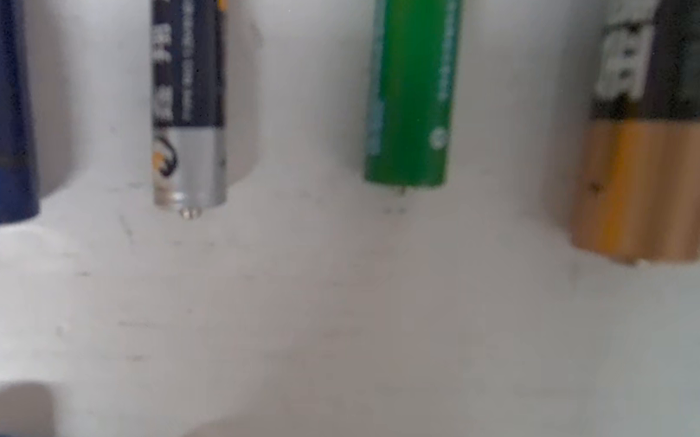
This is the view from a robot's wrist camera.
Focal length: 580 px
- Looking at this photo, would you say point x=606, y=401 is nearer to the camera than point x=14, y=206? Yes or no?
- No
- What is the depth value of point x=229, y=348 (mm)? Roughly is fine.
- 83 mm.
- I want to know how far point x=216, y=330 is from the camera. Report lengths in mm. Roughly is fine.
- Looks like 82 mm.
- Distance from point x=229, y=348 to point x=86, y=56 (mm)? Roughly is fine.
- 43 mm
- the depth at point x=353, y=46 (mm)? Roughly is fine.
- I'd estimate 81 mm.
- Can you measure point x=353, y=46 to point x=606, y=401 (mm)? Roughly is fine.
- Somewhere around 62 mm.
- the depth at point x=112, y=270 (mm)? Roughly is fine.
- The camera is 77 mm from point x=112, y=270.
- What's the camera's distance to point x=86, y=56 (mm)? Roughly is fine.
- The depth is 72 mm.
